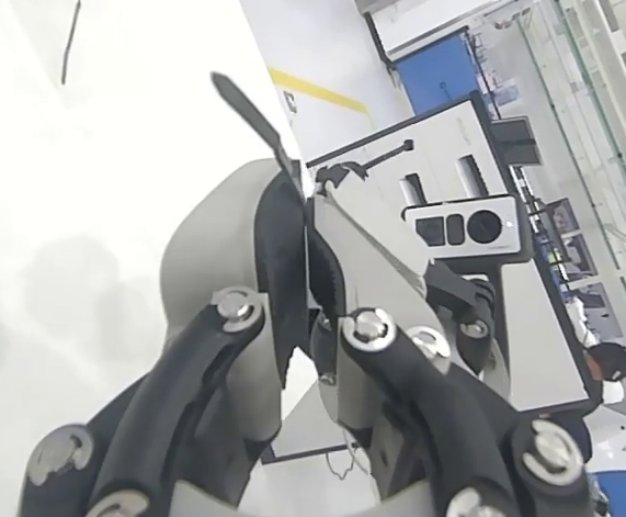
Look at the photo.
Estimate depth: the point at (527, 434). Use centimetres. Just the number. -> 8.0
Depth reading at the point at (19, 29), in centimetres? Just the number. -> 25.2
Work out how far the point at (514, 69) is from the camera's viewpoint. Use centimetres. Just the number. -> 413.6
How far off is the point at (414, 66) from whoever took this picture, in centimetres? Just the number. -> 350.9
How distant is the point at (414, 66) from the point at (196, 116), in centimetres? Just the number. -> 350.1
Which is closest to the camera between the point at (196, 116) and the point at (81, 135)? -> point at (81, 135)
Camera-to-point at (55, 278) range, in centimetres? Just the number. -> 24.6
